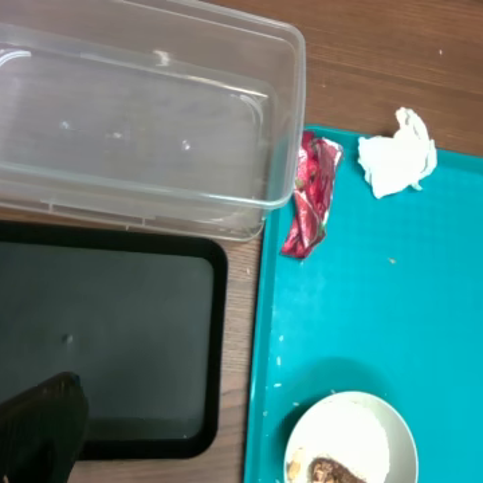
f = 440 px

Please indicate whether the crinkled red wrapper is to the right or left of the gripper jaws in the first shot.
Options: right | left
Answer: right
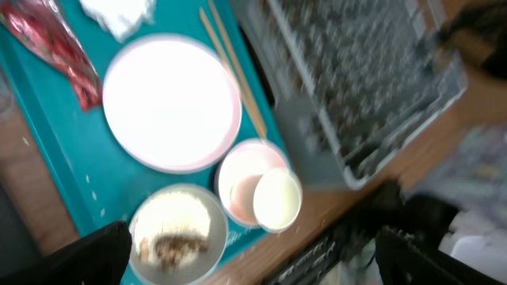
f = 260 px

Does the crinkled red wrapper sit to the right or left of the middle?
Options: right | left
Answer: left
